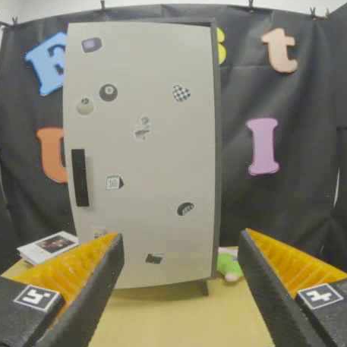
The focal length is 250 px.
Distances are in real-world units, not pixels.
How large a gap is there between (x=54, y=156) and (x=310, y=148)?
1.197 meters

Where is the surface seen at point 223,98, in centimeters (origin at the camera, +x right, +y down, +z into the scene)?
(23.0, -38.6, 104.7)

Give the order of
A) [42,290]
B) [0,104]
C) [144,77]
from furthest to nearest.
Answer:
[0,104]
[144,77]
[42,290]

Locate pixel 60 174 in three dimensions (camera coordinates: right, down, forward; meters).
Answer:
(-0.516, 0.022, 1.039)

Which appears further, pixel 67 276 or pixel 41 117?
pixel 41 117

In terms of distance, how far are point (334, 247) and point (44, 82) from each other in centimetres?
173.8

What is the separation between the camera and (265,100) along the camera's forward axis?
3.358 ft

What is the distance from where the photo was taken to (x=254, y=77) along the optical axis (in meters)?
1.000

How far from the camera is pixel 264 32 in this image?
94.0 cm

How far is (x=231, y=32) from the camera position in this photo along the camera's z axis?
0.966 m

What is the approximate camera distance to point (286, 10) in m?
0.887

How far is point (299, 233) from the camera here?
44.56 inches

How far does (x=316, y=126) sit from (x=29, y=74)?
1.443 metres

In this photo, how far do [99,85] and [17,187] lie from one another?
0.936 metres

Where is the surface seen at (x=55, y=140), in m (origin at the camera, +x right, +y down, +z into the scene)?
(-0.539, -0.154, 1.011)

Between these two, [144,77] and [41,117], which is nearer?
[144,77]

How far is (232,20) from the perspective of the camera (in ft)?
3.112

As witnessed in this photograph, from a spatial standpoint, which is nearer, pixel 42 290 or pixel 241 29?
pixel 42 290

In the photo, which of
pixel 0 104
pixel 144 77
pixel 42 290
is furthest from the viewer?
pixel 0 104

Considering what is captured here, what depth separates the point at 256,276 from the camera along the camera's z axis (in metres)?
0.121

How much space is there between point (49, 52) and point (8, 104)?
1.165ft

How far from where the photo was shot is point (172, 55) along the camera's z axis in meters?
0.452

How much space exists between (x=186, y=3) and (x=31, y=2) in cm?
102.5
